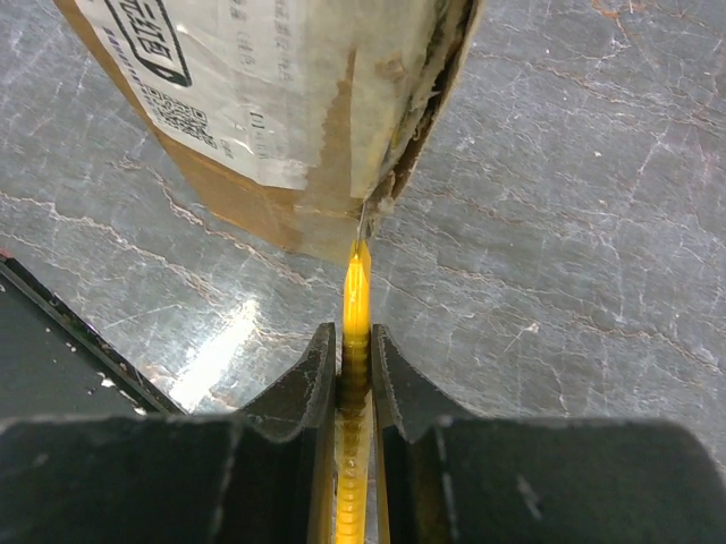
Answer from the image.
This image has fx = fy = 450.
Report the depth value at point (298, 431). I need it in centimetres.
Estimated at 6.7 cm.
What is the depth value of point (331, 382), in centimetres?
It's about 10.0 cm away.
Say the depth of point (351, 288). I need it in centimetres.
Close to 14.1 cm.
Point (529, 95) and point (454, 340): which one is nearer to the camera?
The closer one is point (454, 340).
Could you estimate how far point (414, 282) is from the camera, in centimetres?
The camera is 20.1 cm from point (414, 282).
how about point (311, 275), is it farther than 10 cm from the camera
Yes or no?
yes
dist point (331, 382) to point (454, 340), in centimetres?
Roughly 10.7 cm.
